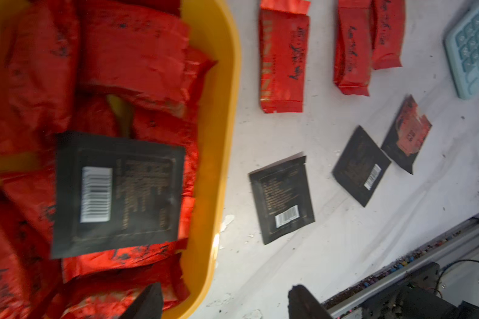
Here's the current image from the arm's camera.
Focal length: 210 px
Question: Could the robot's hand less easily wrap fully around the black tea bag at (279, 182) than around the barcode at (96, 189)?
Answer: yes

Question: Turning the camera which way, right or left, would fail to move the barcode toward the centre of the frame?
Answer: right

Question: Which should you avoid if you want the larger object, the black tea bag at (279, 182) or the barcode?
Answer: the barcode

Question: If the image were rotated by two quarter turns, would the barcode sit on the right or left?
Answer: right

